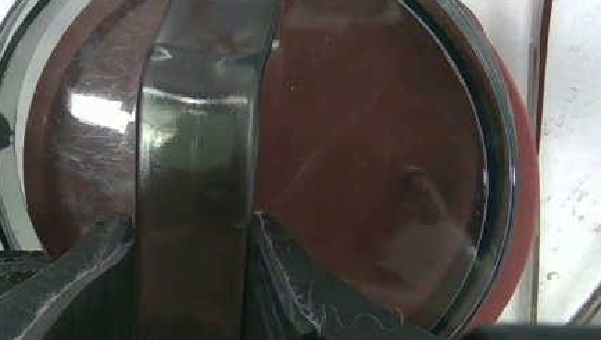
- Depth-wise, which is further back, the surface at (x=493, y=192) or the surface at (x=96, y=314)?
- Looks like the surface at (x=493, y=192).
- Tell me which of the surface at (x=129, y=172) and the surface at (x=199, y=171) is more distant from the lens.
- The surface at (x=129, y=172) is more distant.
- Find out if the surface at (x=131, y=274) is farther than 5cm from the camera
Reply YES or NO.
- YES
